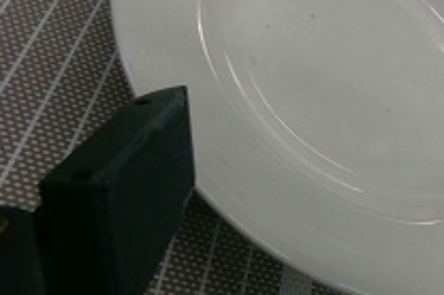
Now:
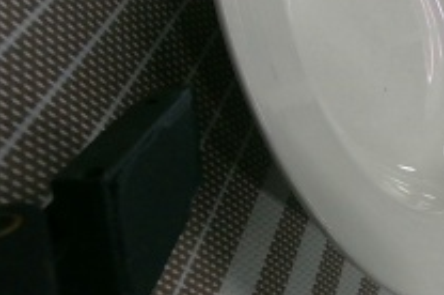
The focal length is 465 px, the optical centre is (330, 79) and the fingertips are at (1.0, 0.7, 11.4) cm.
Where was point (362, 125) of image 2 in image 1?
[369, 155]
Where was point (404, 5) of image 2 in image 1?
[386, 21]
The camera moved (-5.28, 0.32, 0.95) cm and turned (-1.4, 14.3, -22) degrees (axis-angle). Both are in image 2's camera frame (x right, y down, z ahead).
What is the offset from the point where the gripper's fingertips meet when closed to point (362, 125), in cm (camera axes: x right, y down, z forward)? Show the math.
Match in image 1: (369, 155)
Lens distortion: small
Corrected for the turn = (369, 155) rotated by (1.4, -14.3, 22) degrees = (225, 132)
Parallax in x = 225 - 362 = -137 px
Pixels from centre = 225 - 330 = -105 px
Depth = (focal length × move right - pixels from centre × move ahead) / parallax = (465 × (-5.28) - (-105) × 0.95) / (-137) = (-2455.2 - (-99.75)) / (-137) = -2355.45 / (-137) = 17.2 cm
Right of the camera = (x - centre x) × depth / focal length = (362 - 330) × 17.2 / 465 = 1.2 cm
Down from the camera = (y - centre y) × depth / focal length = (125 - 79) × 17.2 / 465 = 1.7 cm
From the fingertips = (right, down, depth) - fingertips = (1.2, 1.7, 17.2) - (1.0, 0.7, 11.4) = (0.2, 1.0, 5.8) cm
Would the fingertips close on that exact spot? no
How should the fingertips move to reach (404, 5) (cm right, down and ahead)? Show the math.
Match in image 1: (386, 21)
Lens distortion: small
Corrected for the turn = (386, 21) rotated by (1.4, -14.3, 22) degrees = (292, 13)
Parallax in x = 292 - 404 = -112 px
Pixels from centre = 292 - 330 = -38 px
Depth = (focal length × move right - pixels from centre × move ahead) / parallax = (465 × (-5.28) - (-38) × 0.95) / (-112) = (-2455.2 - (-36.1)) / (-112) = -2419.1 / (-112) = 21.6 cm
Right of the camera = (x - centre x) × depth / focal length = (404 - 330) × 21.6 / 465 = 3.4 cm
Down from the camera = (y - centre y) × depth / focal length = (5 - 79) × 21.6 / 465 = -3.4 cm
From the fingertips = (right, down, depth) - fingertips = (3.4, -3.4, 21.6) - (1.0, 0.7, 11.4) = (2.4, -4.1, 10.2) cm
Would the fingertips close on that exact spot? no
